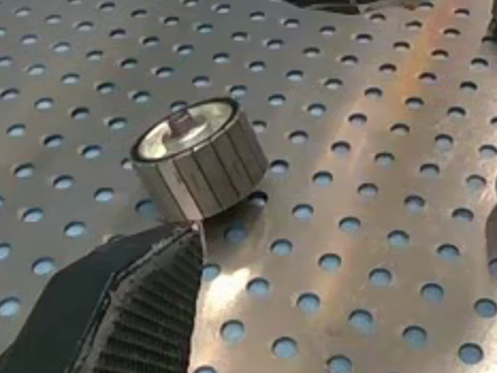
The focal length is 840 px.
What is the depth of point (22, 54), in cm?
31.6
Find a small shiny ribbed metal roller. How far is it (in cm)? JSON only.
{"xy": [199, 160], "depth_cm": 22.9}
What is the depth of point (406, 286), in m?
0.23
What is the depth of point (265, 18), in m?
0.33
